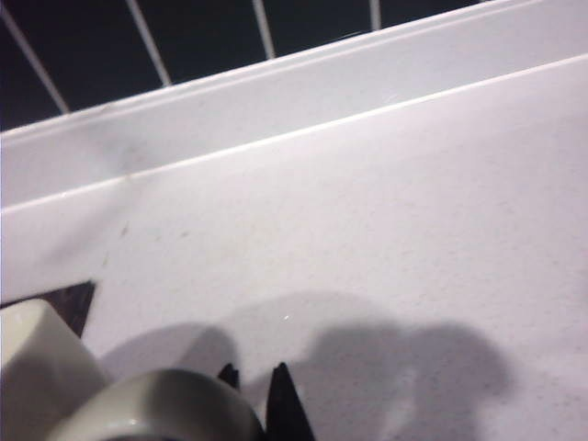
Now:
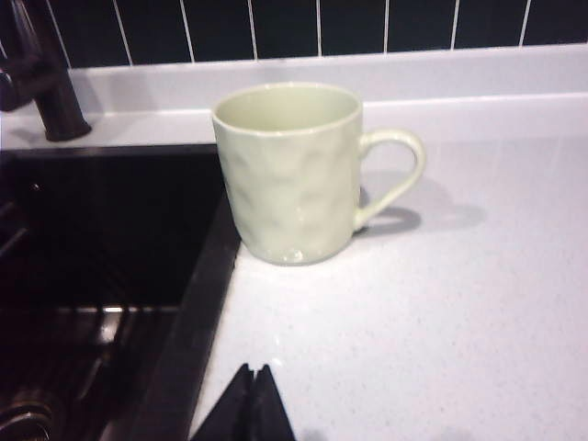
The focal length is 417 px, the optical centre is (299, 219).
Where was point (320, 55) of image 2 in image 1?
[167, 85]
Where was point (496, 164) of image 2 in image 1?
[497, 281]
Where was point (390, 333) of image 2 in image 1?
out of view
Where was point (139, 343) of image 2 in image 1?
out of view
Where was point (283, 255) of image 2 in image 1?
out of view
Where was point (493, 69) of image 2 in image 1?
[450, 47]
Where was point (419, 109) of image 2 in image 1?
[346, 139]
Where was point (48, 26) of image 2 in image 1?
out of view
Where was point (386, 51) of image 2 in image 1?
[272, 57]
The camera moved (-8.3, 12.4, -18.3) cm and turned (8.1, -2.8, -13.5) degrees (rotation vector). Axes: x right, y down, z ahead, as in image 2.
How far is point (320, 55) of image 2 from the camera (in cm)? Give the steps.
In image 1: (167, 85)
Lens distortion: small
Without the rotation = (167, 85) rotated by (-8.1, 2.8, 13.5) degrees = (220, 125)
Parallax in x = 220 - 320 = -100 px
Pixels from centre = 220 - 299 = -79 px
Depth = (focal length · move right - pixels from centre · move ahead) / parallax = (417 · (-8.3) - (-79) · (-18.3)) / (-100) = (-3461.1 - 1445.7) / (-100) = -4906.8 / (-100) = 49.1 cm
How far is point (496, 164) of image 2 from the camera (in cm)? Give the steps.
In image 1: (497, 281)
Lens distortion: small
Without the rotation = (497, 281) rotated by (-8.1, 2.8, 13.5) degrees = (502, 396)
Parallax in y = 396 - 164 = 232 px
Pixels from centre = 396 - 219 = 177 px
Depth = (focal length · move down - pixels from centre · move ahead) / parallax = (417 · 12.4 - 177 · (-18.3)) / 232 = (5170.8 - (-3239.1)) / 232 = 8409.9 / 232 = 36.2 cm
